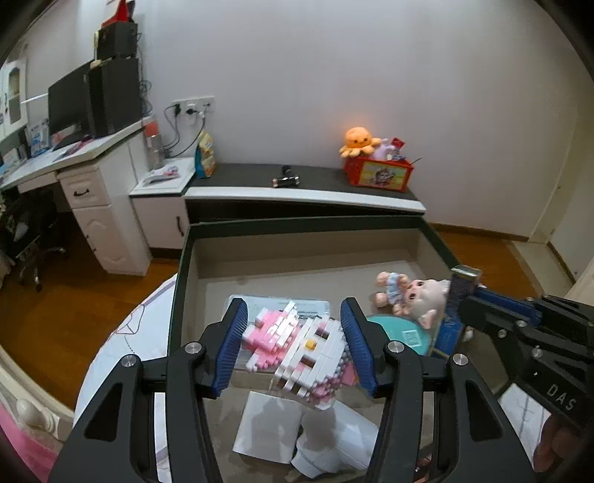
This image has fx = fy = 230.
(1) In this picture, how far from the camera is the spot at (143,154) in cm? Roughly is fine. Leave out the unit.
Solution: 94
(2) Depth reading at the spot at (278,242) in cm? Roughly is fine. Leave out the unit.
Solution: 24
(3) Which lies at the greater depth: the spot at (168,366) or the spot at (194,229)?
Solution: spot at (194,229)
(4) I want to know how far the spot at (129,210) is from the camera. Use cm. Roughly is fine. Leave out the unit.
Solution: 89
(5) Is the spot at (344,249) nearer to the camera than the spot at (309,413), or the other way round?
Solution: spot at (309,413)
